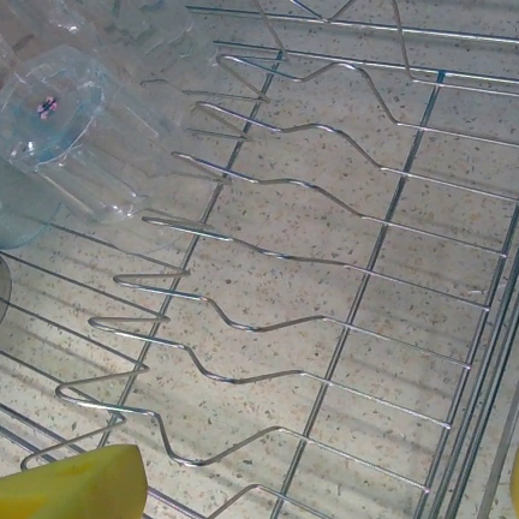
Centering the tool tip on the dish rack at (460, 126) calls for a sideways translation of 3 in to the right.
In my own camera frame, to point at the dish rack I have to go up.
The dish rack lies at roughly 11 in from the camera.
